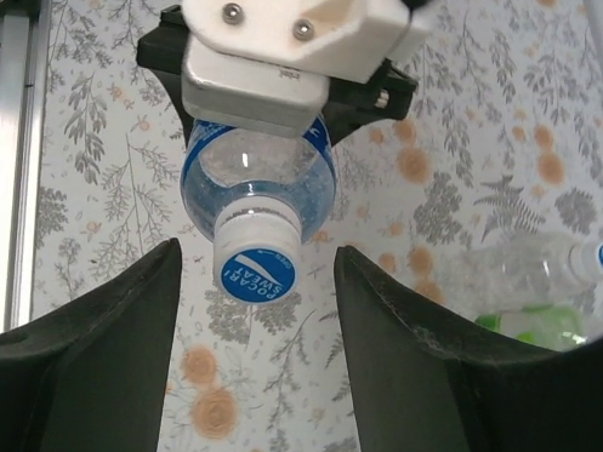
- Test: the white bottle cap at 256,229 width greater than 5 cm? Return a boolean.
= false
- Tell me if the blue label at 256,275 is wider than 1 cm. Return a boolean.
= true
